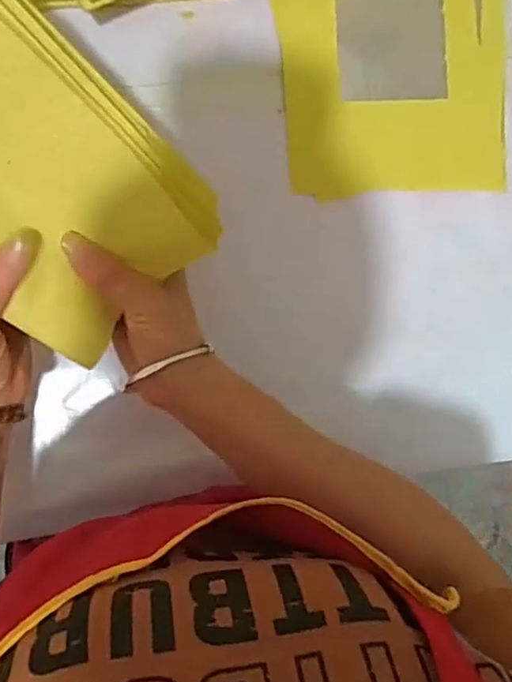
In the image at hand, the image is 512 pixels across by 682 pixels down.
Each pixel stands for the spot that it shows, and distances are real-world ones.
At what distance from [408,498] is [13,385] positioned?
232mm

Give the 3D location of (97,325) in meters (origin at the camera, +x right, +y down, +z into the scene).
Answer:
(-0.089, -0.009, 0.339)

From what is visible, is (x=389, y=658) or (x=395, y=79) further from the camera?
(x=395, y=79)

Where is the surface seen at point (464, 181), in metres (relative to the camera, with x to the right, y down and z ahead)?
(0.164, -0.126, 0.491)

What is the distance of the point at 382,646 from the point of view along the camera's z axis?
8.10 inches

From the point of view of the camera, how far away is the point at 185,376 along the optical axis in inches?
14.04

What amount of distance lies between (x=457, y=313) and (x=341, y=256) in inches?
4.08

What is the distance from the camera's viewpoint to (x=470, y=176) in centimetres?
49.3

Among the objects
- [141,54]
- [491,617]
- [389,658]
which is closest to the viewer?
[389,658]

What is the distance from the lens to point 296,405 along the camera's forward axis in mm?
497

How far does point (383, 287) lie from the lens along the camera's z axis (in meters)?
0.49

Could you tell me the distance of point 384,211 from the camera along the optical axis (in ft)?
1.57

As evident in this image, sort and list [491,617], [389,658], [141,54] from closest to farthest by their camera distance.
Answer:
[389,658] → [491,617] → [141,54]

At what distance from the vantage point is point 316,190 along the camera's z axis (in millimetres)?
481

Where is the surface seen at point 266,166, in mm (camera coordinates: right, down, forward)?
(8, -138, 478)

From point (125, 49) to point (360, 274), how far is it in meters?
0.25

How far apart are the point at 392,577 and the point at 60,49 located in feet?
0.89

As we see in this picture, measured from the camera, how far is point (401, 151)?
1.596 feet

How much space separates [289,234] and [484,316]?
171 mm

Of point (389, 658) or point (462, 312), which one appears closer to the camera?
point (389, 658)

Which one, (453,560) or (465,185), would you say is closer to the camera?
(453,560)

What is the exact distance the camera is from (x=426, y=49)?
488 mm

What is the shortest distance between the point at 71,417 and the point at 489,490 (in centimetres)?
131.0
